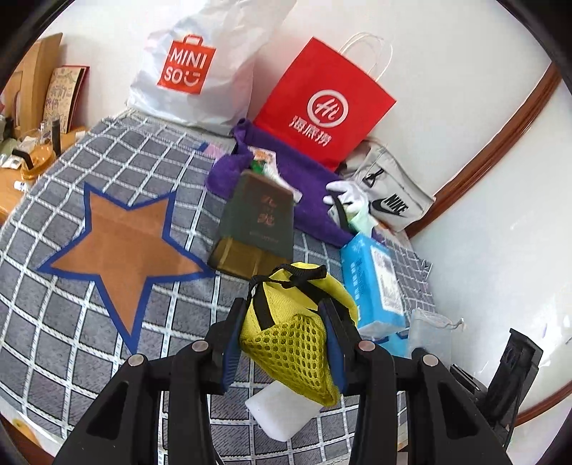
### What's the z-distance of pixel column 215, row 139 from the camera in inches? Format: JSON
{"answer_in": 14.7}

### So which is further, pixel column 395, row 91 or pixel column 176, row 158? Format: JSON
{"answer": "pixel column 395, row 91"}

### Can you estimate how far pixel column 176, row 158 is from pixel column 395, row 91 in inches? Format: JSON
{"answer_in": 22.2}

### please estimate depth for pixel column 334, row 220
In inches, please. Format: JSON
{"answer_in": 16.9}

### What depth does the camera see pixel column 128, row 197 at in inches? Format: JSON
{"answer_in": 8.4}

